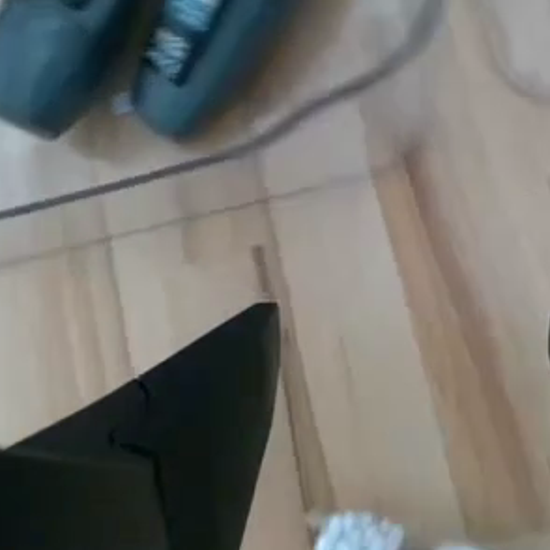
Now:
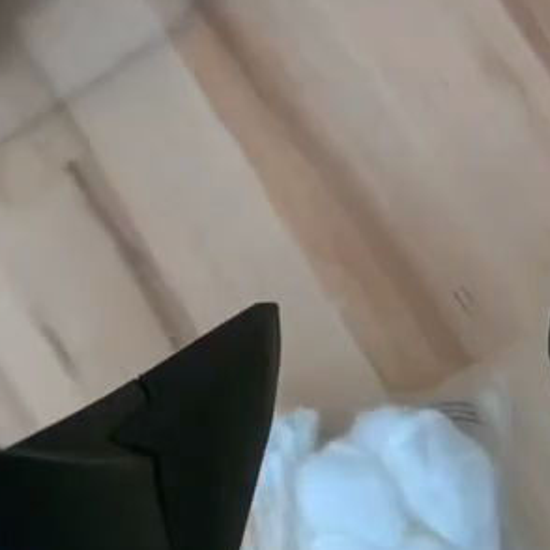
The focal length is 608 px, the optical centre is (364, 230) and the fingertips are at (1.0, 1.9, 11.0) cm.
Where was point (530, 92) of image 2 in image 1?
out of view
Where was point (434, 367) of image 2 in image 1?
[514, 520]
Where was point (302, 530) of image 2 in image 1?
out of view
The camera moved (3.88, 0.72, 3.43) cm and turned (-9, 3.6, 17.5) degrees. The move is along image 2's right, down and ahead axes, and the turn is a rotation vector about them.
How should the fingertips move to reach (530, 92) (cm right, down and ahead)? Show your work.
Match in image 1: out of view, so can't triangulate
Estimated depth ~ 18.0 cm
Right of the camera = (x - centre x) * depth / focal length = (530 - 364) * 18.0 / 608 = 4.9 cm
Down from the camera = (y - centre y) * depth / focal length = (92 - 230) * 18.0 / 608 = -4.1 cm
From the fingertips = (right, down, depth) - fingertips = (4.9, -4.1, 18.0) - (1.0, 1.9, 11.0) = (3.9, -6.0, 7.0) cm
Would the fingertips close on that exact spot? no
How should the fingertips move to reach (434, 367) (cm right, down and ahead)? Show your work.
Match in image 1: (514, 520)
Lens distortion: small
Corrected for the turn = (514, 520) rotated by (9, -3.6, -17.5) degrees = (528, 360)
Shift in x = 528 - 434 = 94 px
Pixels from centre = 528 - 364 = 164 px
Depth = (focal length * move right - pixels from centre * move ahead) / shift = (608 * 3.88 - 164 * 3.43) / 94 = (2359.04 - 562.52) / 94 = 1796.52 / 94 = 19.1 cm
Right of the camera = (x - centre x) * depth / focal length = (434 - 364) * 19.1 / 608 = 2.2 cm
Down from the camera = (y - centre y) * depth / focal length = (367 - 230) * 19.1 / 608 = 4.3 cm
From the fingertips = (right, down, depth) - fingertips = (2.2, 4.3, 19.1) - (1.0, 1.9, 11.0) = (1.2, 2.4, 8.1) cm
Would the fingertips close on that exact spot? no
